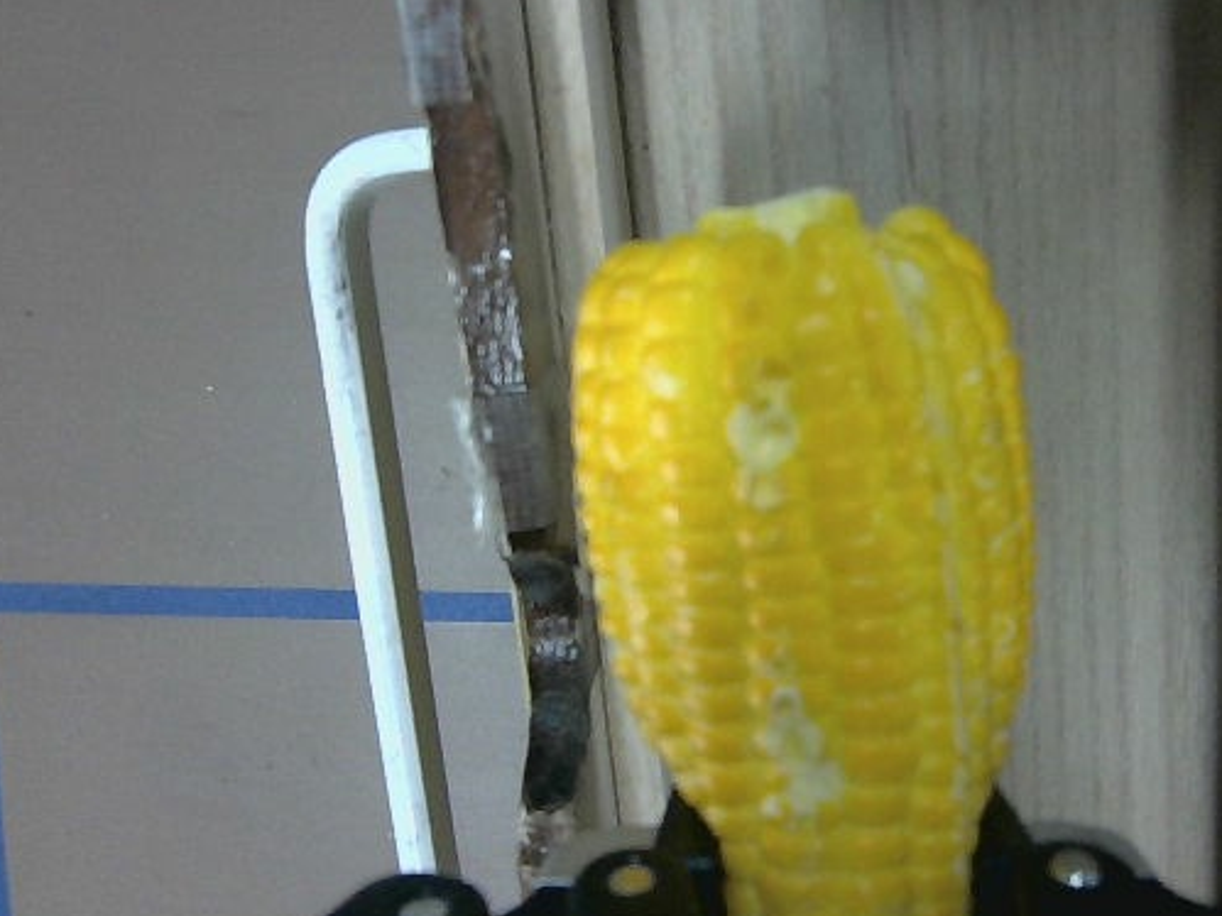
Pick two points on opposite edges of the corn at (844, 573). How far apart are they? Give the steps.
Actual size ≈ 4.7 cm
Endpoints: (597, 587), (1032, 563)
Size in the image = sqrt((1032 - 597)^2 + (587 - 563)^2) = 436 px
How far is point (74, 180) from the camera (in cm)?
34.3
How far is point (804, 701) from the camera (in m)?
0.109
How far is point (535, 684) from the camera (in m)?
0.187
